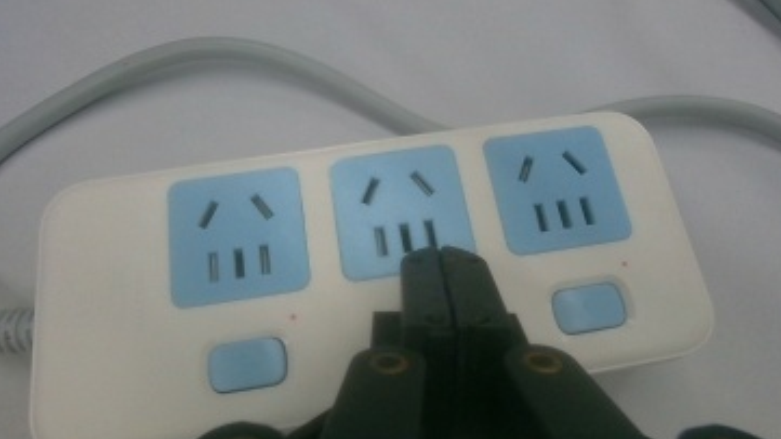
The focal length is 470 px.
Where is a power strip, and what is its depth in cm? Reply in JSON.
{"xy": [217, 267], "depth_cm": 11.4}
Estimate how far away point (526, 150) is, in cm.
12.7
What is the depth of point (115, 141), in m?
0.16
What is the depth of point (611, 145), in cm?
12.9
